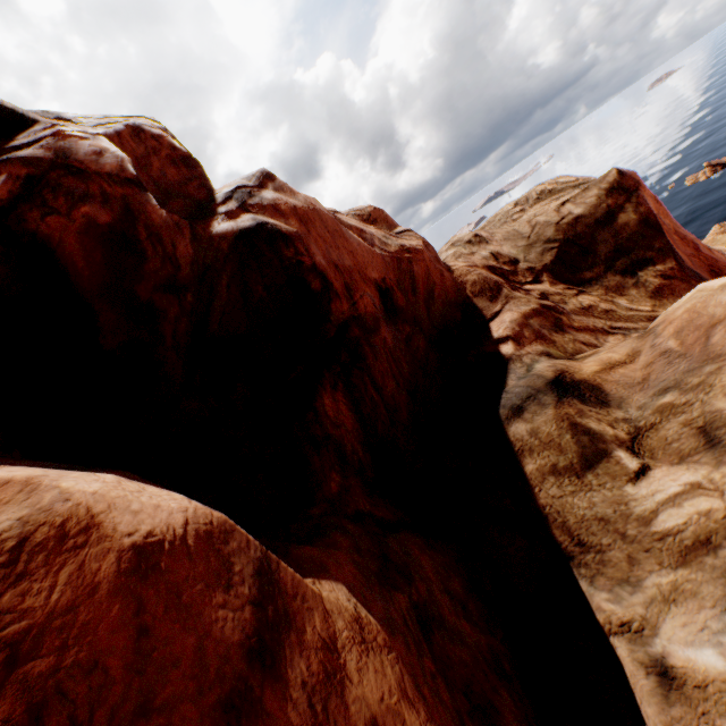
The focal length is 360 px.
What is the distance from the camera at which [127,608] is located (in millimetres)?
1805

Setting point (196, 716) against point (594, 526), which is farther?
point (594, 526)

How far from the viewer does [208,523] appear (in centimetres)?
247

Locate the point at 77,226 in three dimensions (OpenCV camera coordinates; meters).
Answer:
(-3.36, -1.61, 4.28)

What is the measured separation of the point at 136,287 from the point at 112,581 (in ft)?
13.8

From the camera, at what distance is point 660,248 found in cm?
1033

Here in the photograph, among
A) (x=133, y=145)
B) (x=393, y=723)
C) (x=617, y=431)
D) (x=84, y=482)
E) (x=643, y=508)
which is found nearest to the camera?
(x=84, y=482)

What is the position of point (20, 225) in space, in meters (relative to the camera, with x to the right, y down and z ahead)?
(-3.71, -1.49, 3.93)

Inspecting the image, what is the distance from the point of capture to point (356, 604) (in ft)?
9.99

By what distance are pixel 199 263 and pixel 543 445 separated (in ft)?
19.9

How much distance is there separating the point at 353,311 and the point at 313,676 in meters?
5.71

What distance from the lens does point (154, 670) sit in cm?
174

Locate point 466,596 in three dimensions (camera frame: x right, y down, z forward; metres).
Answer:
(1.28, 2.88, 4.48)

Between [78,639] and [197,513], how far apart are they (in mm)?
887

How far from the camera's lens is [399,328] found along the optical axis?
28.3ft

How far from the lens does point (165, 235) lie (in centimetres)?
528

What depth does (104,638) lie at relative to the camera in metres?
1.70

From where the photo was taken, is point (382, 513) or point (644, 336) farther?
point (644, 336)

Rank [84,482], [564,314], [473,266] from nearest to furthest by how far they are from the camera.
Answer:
[84,482] → [564,314] → [473,266]

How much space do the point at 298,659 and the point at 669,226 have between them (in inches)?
604

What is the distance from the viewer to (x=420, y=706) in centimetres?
270

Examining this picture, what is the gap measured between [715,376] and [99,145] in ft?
29.9

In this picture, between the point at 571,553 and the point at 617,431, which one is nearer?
the point at 571,553
